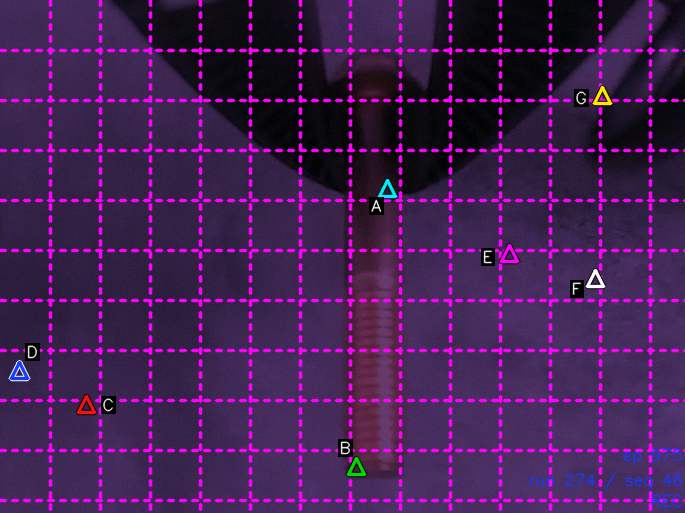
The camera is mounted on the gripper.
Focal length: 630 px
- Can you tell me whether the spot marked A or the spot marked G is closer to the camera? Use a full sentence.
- Looking at the spot marked A and the spot marked G, what sits nearer the lens is the spot marked A.
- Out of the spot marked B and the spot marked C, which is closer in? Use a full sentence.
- Comparing the spot marked B and the spot marked C, the smaller distance from the camera belongs to the spot marked B.
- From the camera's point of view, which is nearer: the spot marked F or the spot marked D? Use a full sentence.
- Between the spot marked F and the spot marked D, the one closer to the camera is the spot marked D.
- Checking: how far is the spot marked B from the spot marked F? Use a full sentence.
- Between the spot marked B and the spot marked F, the distance is 12.0 cm.
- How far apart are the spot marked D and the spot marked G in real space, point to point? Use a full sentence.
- The spot marked D and the spot marked G are 21.0 cm apart.
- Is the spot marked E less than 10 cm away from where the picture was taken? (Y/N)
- N
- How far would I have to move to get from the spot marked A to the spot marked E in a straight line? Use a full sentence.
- In the real scene, the spot marked A and the spot marked E are separated by 8.5 cm, point to point.
